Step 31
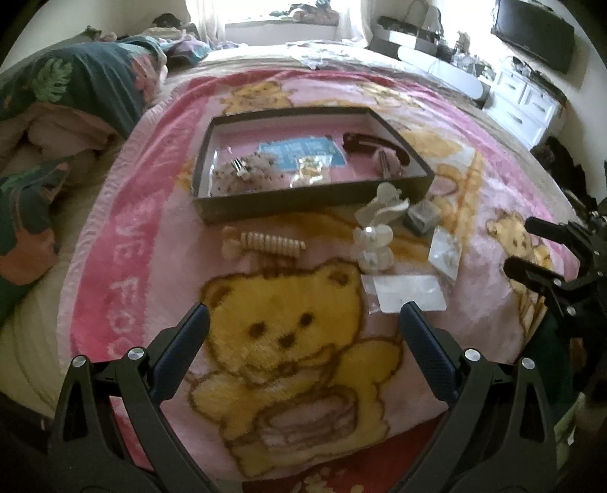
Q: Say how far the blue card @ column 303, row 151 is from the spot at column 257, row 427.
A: 344mm.
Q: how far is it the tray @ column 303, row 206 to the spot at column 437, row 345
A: 208mm.
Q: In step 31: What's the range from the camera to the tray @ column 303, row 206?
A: 259mm.
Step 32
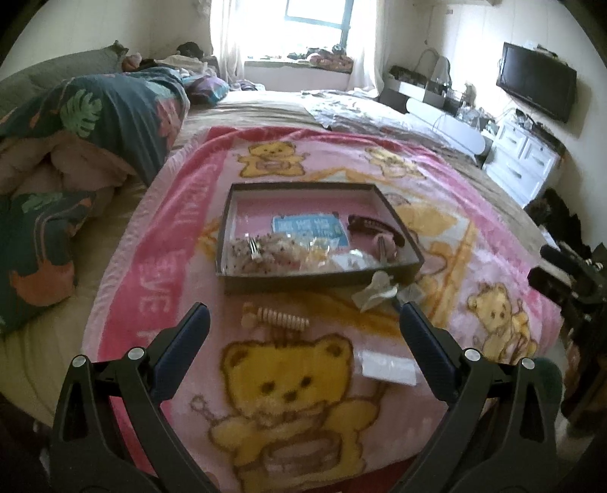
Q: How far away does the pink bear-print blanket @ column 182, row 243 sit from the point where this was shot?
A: 355mm.
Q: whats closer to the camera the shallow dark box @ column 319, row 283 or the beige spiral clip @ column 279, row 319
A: The beige spiral clip.
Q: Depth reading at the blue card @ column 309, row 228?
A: 401mm.
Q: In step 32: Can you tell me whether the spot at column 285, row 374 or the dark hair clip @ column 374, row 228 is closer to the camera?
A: The spot at column 285, row 374.
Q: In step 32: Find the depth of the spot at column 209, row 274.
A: 316mm.
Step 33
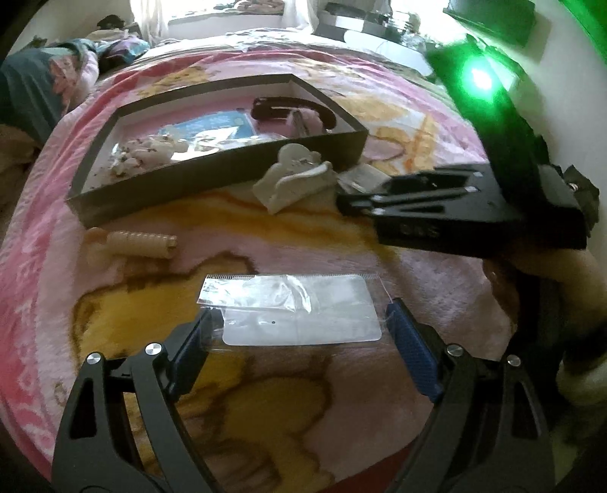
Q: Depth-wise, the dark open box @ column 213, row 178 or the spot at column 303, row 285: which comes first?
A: The spot at column 303, row 285.
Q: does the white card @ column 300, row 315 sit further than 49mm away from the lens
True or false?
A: True.
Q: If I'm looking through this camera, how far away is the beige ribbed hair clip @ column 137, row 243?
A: 134mm.
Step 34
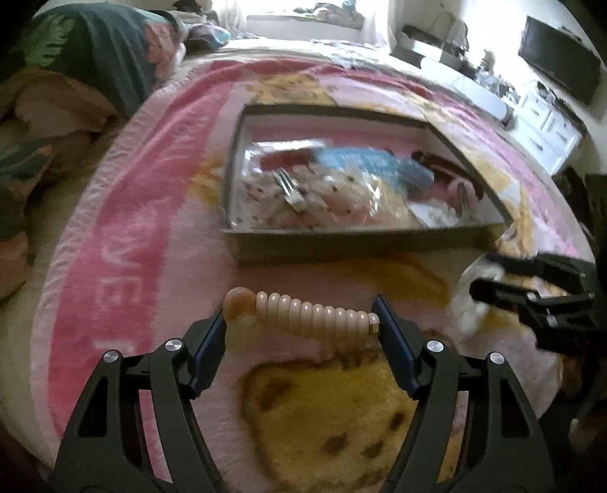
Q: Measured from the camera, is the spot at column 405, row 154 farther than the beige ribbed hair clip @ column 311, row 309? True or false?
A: True.
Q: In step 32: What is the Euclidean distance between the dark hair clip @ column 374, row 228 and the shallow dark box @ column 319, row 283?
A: 156mm.
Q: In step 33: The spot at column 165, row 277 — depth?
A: 135mm.
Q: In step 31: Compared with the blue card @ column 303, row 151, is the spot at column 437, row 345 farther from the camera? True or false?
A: False.
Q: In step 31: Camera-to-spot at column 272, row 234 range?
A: 243mm.
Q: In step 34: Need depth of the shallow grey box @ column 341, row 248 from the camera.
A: 165mm.
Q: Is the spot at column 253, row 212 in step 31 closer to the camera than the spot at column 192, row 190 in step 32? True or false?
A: True.
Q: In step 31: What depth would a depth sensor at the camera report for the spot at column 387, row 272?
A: 215mm.
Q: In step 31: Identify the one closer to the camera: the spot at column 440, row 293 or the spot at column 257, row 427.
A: The spot at column 257, row 427.
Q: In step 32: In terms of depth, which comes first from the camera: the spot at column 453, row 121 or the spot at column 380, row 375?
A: The spot at column 380, row 375.
